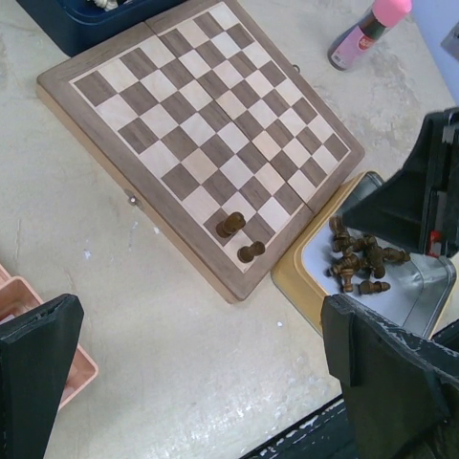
Which is closer, the board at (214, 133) or the dark brown pawn at (231, 224), to the gripper fingertips? Use a full sentence.
Looking at the board and the dark brown pawn at (231, 224), the one closer to the robot's fingers is the dark brown pawn.
My fingers vs the dark blue box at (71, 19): how far apart, left to right? Round it. Use a full sentence.
The horizontal offset in the image from the tool tip to the dark blue box is 14 centimeters left.
Tool tip moves 10 centimeters along its heading. Still short of the dark blue box afterwards?
yep
